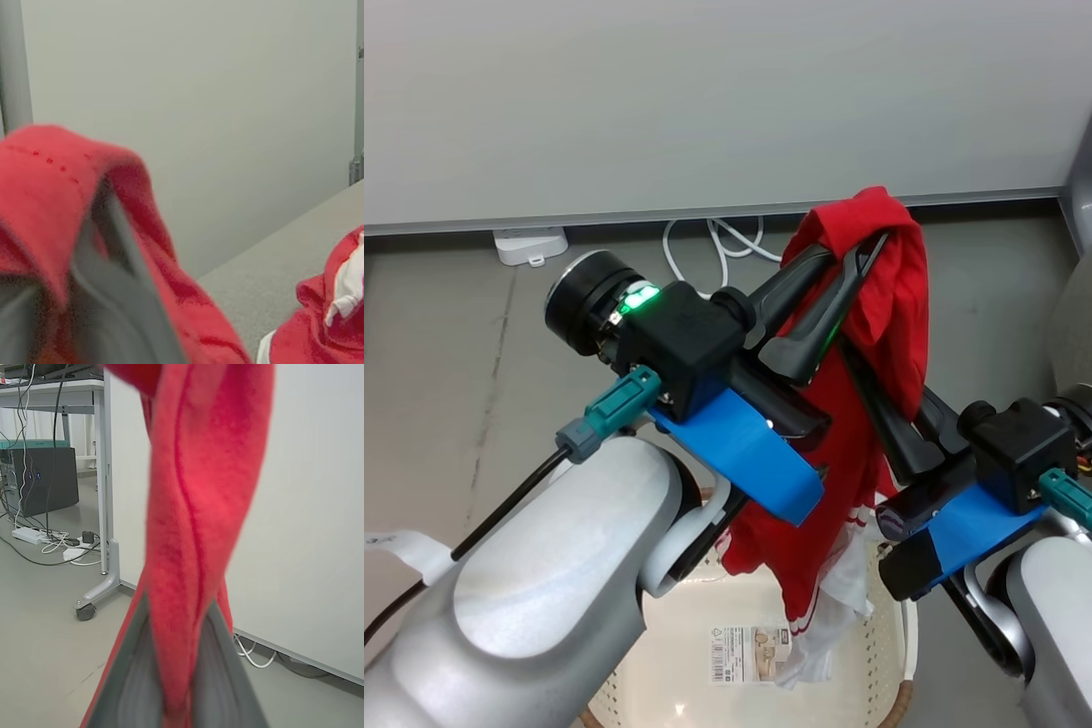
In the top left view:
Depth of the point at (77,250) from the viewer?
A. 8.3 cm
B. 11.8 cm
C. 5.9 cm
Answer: A
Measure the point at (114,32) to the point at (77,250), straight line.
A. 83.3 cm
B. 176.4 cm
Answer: A
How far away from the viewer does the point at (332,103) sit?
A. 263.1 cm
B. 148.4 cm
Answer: B
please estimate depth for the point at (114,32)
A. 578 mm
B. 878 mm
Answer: B
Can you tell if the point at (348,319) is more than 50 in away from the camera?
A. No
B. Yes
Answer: A
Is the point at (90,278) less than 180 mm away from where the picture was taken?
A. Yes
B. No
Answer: A
